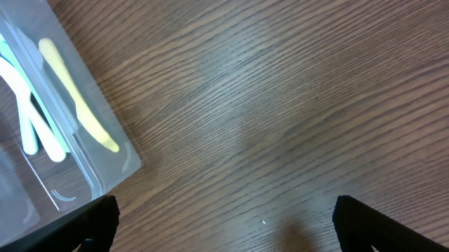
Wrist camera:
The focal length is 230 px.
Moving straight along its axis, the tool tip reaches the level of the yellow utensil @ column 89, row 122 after 19.4 cm.
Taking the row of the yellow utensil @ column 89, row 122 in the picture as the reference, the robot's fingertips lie below it.
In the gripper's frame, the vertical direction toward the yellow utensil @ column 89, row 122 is down.
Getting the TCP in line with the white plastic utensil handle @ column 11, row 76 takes 28.8 cm left and 0.4 cm up.
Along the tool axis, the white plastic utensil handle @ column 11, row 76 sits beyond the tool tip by 23.2 cm.
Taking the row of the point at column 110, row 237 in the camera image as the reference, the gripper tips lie above it.
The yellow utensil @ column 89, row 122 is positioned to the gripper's left.
